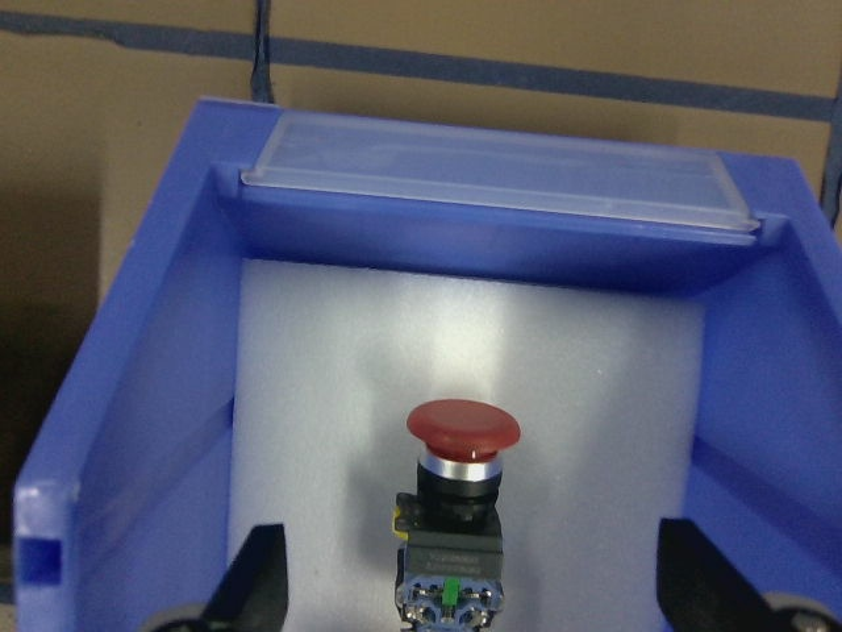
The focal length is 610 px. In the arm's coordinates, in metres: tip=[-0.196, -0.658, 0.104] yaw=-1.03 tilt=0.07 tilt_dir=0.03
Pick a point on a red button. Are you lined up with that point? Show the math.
Red button: at (463, 431)
Where the gripper would land: (456, 487)
Gap right in the picture: about 0.003 m
Gap up in the picture: about 0.018 m
Picture right, in the arm's axes = (cos(yaw), sin(yaw)) = (cos(-1.03), sin(-1.03)) = (0.515, -0.857)
Picture up, in the arm's axes = (-sin(yaw), cos(yaw)) = (0.857, 0.515)
Move = gap right * picture right + gap up * picture up = 0.003 * (0.515, -0.857) + 0.018 * (0.857, 0.515) = (0.017, 0.007) m
Goal = tip + move = (-0.196, -0.658) + (0.017, 0.007) = (-0.179, -0.651) m
Length of the move = sqrt(0.017^2 + 0.007^2) = 0.018 m
Lined up (within 0.02 m)? 0.018 < 0.02, so yes
